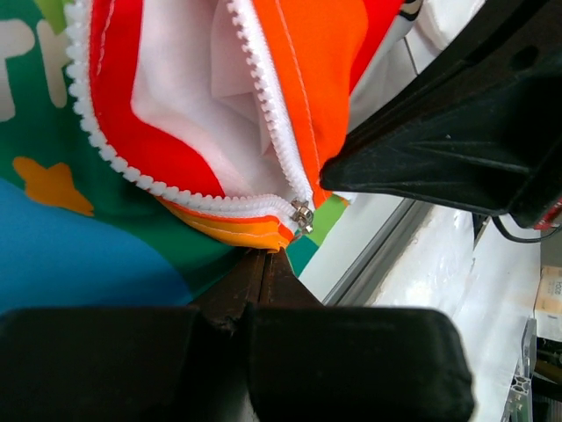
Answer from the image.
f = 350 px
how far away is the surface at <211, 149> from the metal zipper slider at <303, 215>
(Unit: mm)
44 mm
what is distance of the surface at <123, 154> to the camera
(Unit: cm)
9.9 cm
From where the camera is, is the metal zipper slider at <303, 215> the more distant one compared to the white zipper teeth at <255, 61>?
yes
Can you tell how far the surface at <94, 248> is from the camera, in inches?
4.2 in
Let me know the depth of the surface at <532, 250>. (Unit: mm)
694 mm
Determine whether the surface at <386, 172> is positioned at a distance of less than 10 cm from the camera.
no
